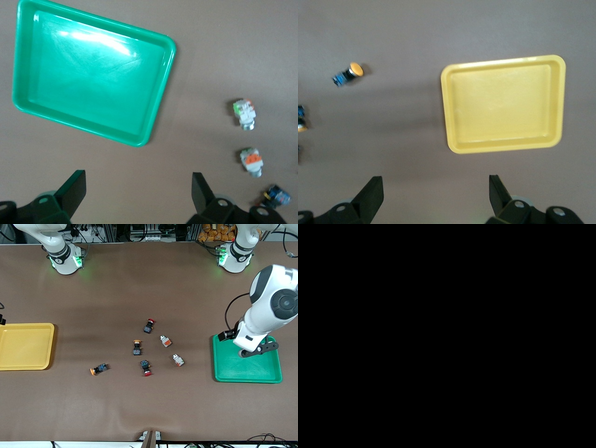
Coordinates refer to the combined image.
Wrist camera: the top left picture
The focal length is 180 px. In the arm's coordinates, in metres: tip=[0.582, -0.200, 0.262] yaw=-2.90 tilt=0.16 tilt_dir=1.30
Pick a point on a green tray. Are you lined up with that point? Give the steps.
Green tray: pixel (92, 70)
Spot straight below the gripper: (154, 117)
Gap right in the image ≈ -0.140 m
Gap up in the image ≈ 0.106 m
Image right, in the arm's axes = (cos(yaw), sin(yaw)) = (cos(-2.90), sin(-2.90)) = (-0.971, -0.239)
Image up, in the arm's axes = (-sin(yaw), cos(yaw)) = (0.239, -0.971)
Move = gap right × image right + gap up × image up = -0.140 × (-0.971, -0.239) + 0.106 × (0.239, -0.971) = (0.161, -0.069) m
Goal = tip + move = (0.582, -0.200) + (0.161, -0.069) = (0.743, -0.269) m
Length of the move = √(0.161² + (-0.069)²) = 0.175 m
Lined up (within 0.02 m)? 0.175 ≥ 0.02, so no
